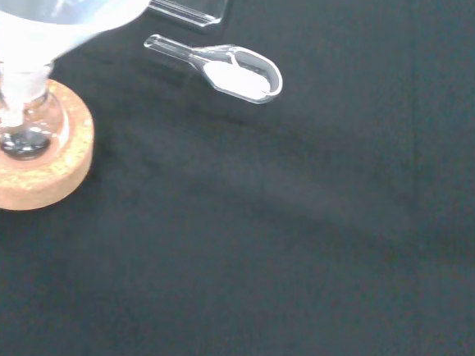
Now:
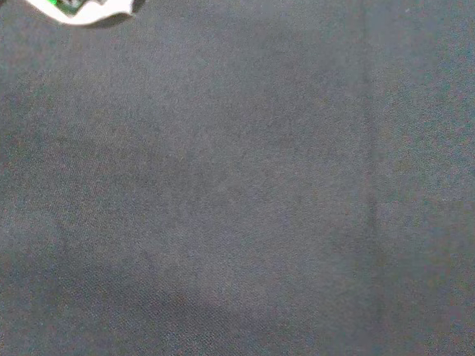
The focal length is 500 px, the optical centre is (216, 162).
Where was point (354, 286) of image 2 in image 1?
[404, 219]
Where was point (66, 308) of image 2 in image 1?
[266, 211]
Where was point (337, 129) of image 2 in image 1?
[398, 132]
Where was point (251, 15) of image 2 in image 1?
[350, 54]
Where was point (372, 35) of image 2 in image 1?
[420, 74]
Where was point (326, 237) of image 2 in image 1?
[391, 192]
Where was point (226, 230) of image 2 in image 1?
[339, 183]
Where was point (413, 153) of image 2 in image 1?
[439, 151]
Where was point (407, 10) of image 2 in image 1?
[442, 58]
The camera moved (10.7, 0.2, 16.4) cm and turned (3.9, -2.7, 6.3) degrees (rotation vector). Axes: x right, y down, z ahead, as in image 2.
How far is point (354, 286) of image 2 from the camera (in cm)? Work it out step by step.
Match in image 1: (404, 219)
Lens distortion: small
Corrected for the turn = (404, 219) rotated by (-3.9, 2.7, -6.3) degrees = (440, 232)
Shift in x = 440 - 354 = 86 px
Pixels from centre = 440 - 216 = 224 px
Depth = (focal length * move right - pixels from centre * move ahead) / shift = (500 * 10.7 - 224 * 16.4) / 86 = (5350 - 3673.6) / 86 = 1676.4 / 86 = 19.5 cm
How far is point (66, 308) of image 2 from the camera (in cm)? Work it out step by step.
Match in image 1: (266, 211)
Lens distortion: small
Corrected for the turn = (266, 211) rotated by (-3.9, 2.7, -6.3) degrees = (297, 239)
Shift in x = 297 - 66 = 231 px
Pixels from centre = 297 - 216 = 81 px
Depth = (focal length * move right - pixels from centre * move ahead) / shift = (500 * 10.7 - 81 * 16.4) / 231 = (5350 - 1328.4) / 231 = 4021.6 / 231 = 17.4 cm
